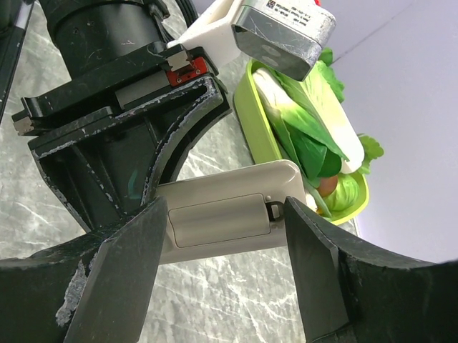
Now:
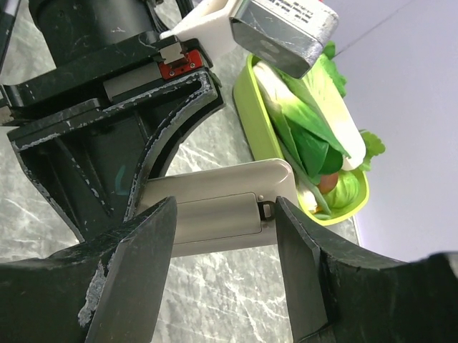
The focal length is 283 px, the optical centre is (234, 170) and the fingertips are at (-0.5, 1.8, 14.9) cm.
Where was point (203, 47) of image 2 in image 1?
[208, 54]
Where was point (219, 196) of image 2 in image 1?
[226, 198]
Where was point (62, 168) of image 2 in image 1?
[78, 174]
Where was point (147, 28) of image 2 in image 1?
[155, 39]
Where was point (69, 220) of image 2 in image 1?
[85, 224]
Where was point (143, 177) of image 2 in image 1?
[154, 181]
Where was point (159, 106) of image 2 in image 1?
[168, 112]
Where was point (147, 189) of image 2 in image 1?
[157, 193]
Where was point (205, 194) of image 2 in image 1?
[211, 197]
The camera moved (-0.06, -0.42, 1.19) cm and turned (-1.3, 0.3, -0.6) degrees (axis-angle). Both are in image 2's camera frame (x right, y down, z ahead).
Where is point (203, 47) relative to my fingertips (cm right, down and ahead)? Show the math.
In image 1: (208, 54)
Lens distortion: small
Corrected for the turn = (208, 54) rotated by (1.3, -0.3, 0.6) degrees = (208, 46)
Shift in x = 208 - 203 = 5 px, too small to triangulate
Depth by eye: about 13.2 cm
Right of the camera = (x - centre x) * depth / focal length = (203 - 234) * 13.2 / 283 = -1.4 cm
Down from the camera = (y - centre y) * depth / focal length = (47 - 170) * 13.2 / 283 = -5.7 cm
Offset = (right, down, depth) - fingertips = (-1.4, -5.7, 13.2) - (-0.5, 1.8, 14.9) = (-0.9, -7.5, -1.7) cm
Between the fingers? no
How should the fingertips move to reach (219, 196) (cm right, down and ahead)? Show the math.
In image 1: (226, 198)
Lens distortion: too large to triangulate
Depth by eye: about 15.3 cm
Right of the camera = (x - centre x) * depth / focal length = (219 - 234) * 15.3 / 283 = -0.8 cm
Down from the camera = (y - centre y) * depth / focal length = (196 - 170) * 15.3 / 283 = 1.4 cm
Offset = (right, down, depth) - fingertips = (-0.8, 1.4, 15.3) - (-0.5, 1.8, 14.9) = (-0.3, -0.4, 0.4) cm
Between the fingers? maybe
